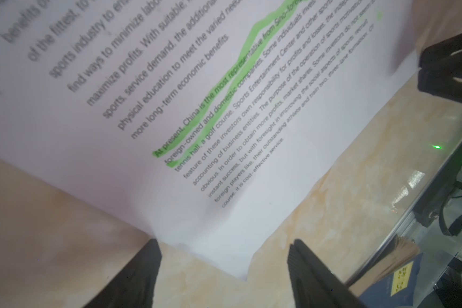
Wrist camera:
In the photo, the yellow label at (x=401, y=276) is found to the right of the gripper.
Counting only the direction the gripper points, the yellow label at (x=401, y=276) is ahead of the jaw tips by 3.5 in.
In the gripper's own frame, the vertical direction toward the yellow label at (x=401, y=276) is down.
